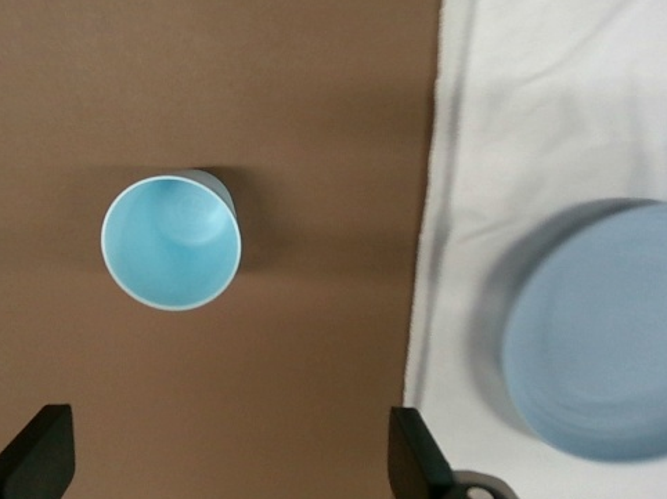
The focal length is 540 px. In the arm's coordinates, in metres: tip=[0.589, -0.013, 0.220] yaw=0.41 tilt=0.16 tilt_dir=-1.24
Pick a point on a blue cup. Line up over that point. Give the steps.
Blue cup: pixel (169, 235)
Going straight down, the gripper lands at: (253, 248)
Offset right in the image ≈ -0.057 m
Offset up in the image ≈ 0.011 m
Image right, in the arm's axes = (cos(yaw), sin(yaw)) = (cos(0.41), sin(0.41)) = (0.917, 0.399)
Image up, in the arm's axes = (-sin(yaw), cos(yaw)) = (-0.399, 0.917)
Move = offset right × image right + offset up × image up = -0.057 × (0.917, 0.399) + 0.011 × (-0.399, 0.917) = (-0.057, -0.013) m
Goal = tip + move = (0.589, -0.013) + (-0.057, -0.013) = (0.532, -0.026) m
Length of the move = √((-0.057)² + (-0.013)²) = 0.058 m
Lined up to begin with (within 0.02 m)? 0.058 ≥ 0.02, so no
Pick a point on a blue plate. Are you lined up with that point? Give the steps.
Blue plate: pixel (602, 343)
Going straight down, the gripper lands at: (253, 248)
Offset right in the image ≈ 0.252 m
Offset up in the image ≈ -0.073 m
Image right, in the arm's axes = (cos(yaw), sin(yaw)) = (cos(0.41), sin(0.41)) = (0.917, 0.399)
Image up, in the arm's axes = (-sin(yaw), cos(yaw)) = (-0.399, 0.917)
Move = offset right × image right + offset up × image up = 0.252 × (0.917, 0.399) + (-0.073) × (-0.399, 0.917) = (0.260, 0.034) m
Goal = tip + move = (0.589, -0.013) + (0.260, 0.034) = (0.849, 0.021) m
Length of the move = √(0.260² + 0.034²) = 0.262 m
Lined up (within 0.02 m)? 0.262 ≥ 0.02, so no
